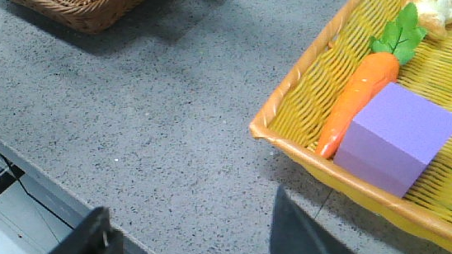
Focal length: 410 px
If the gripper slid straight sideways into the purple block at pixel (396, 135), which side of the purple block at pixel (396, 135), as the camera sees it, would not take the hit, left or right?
right
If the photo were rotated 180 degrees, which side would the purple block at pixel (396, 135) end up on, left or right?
left
